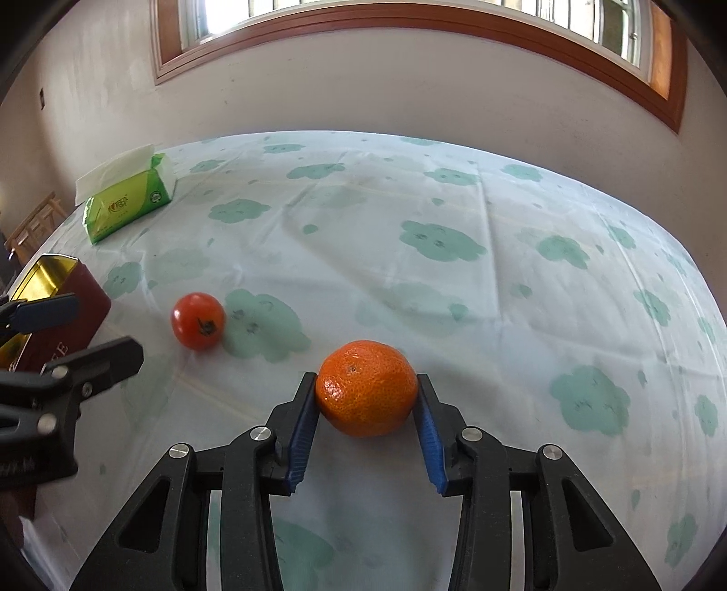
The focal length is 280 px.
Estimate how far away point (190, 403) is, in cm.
12.0
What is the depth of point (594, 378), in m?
0.12
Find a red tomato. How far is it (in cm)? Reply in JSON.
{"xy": [198, 314], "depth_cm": 12.7}
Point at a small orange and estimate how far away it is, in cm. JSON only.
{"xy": [367, 386], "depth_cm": 9.5}
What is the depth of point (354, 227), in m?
0.21
